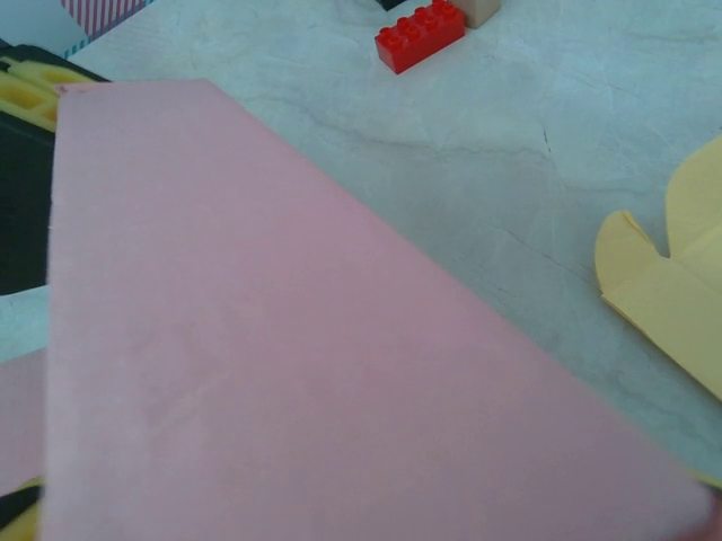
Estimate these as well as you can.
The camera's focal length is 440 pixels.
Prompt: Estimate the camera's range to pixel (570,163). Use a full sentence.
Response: Pixel (570,163) has a depth from the camera of 0.266 m.

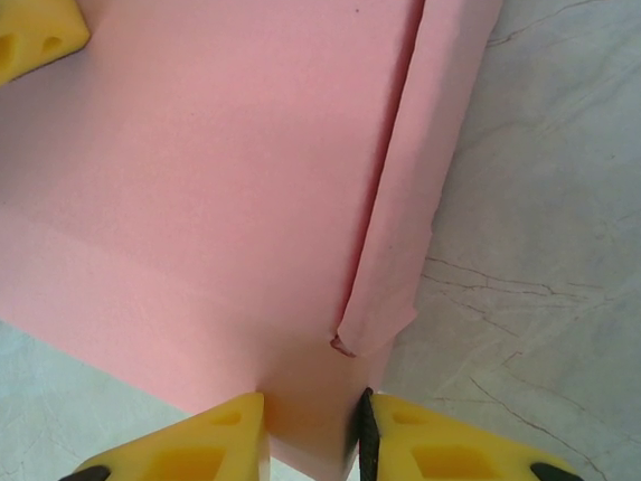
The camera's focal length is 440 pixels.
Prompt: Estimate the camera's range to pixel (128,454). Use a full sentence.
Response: Pixel (128,454) has a depth from the camera of 0.065 m.

